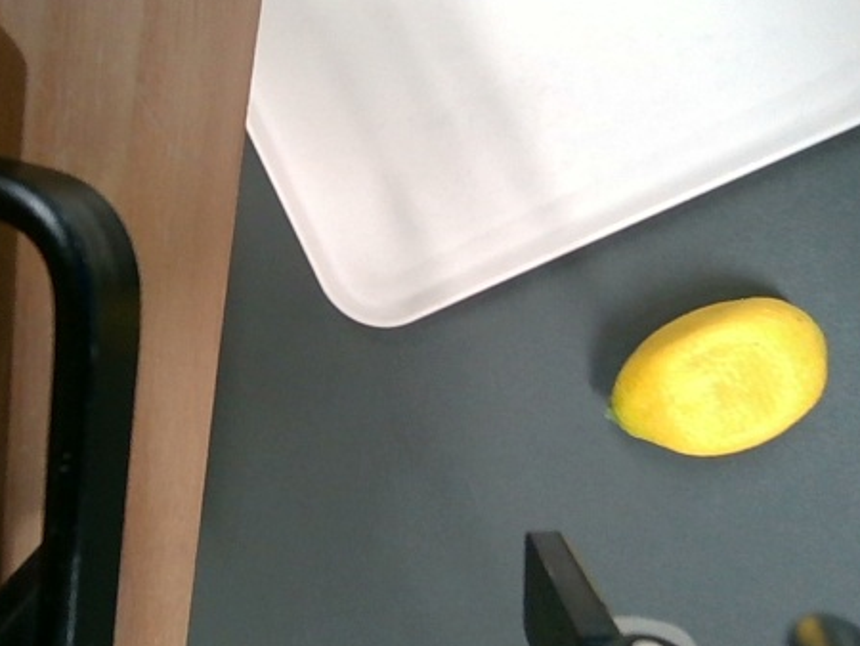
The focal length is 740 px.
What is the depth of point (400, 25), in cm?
34.0
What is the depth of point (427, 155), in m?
0.346
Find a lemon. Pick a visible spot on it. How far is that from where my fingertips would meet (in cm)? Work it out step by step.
Where the fingertips would meet: at (301, 546), depth ≈ 15.5 cm
Lemon: at (721, 377), depth ≈ 28.6 cm
Forward = object depth - fingertip depth = 28.6 - 15.5 = 13.1 cm
Right of the fingertips ≈ 15.5 cm
Down from the fingertips ≈ -2.0 cm
Distance = √(forward² + right² + down²) = √(13.1² + 15.5² + (-2.0)²) = 20.4 cm
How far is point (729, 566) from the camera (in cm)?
33.4
